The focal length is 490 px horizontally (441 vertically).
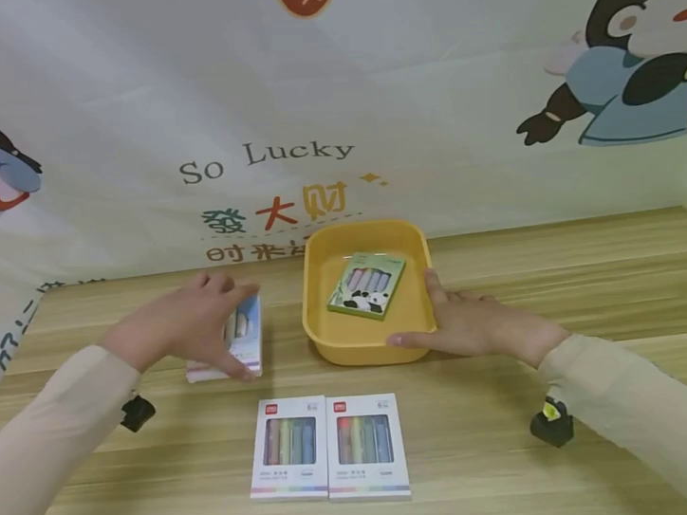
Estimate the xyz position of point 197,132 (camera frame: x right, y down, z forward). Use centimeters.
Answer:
(-16.4, -15.7, 54.1)

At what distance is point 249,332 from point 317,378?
4.71 inches

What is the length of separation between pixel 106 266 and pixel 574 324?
2.176 feet

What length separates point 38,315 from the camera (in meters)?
0.73

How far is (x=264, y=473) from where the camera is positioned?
0.49m

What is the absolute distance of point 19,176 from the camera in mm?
572

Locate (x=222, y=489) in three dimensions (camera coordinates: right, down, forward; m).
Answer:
(-0.124, 0.264, 0.484)

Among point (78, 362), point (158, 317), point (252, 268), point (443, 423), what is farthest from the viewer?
point (252, 268)

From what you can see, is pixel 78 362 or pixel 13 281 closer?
pixel 78 362

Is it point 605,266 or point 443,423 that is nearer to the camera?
point 443,423

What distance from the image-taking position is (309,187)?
2.142 feet

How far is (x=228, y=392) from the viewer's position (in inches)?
23.46

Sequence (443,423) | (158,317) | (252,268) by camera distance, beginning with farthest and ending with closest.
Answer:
1. (252,268)
2. (443,423)
3. (158,317)

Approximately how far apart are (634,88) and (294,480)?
56.2 centimetres

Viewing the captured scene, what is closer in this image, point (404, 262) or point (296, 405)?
point (296, 405)

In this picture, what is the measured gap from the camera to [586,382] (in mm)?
407

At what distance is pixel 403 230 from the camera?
697 millimetres

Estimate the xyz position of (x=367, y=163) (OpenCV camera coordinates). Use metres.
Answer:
(0.029, -0.130, 0.619)

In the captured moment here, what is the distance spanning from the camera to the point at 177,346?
427 mm

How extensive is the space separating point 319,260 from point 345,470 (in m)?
0.31

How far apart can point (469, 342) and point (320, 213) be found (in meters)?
0.30

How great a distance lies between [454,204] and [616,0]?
0.31m

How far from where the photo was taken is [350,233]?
0.70 metres
